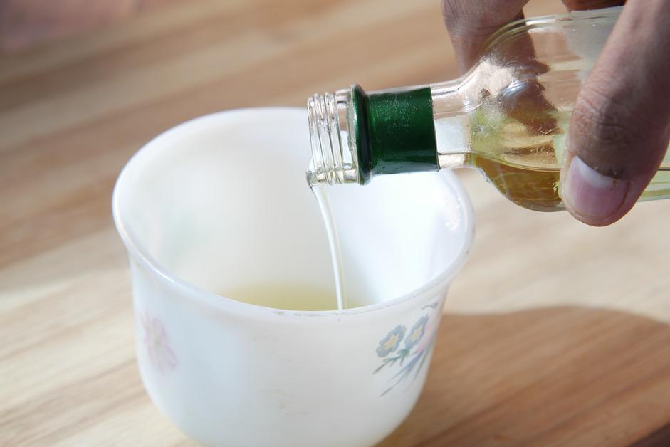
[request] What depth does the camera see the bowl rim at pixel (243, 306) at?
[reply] 31.9 cm
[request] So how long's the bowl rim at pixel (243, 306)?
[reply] 9.6 cm
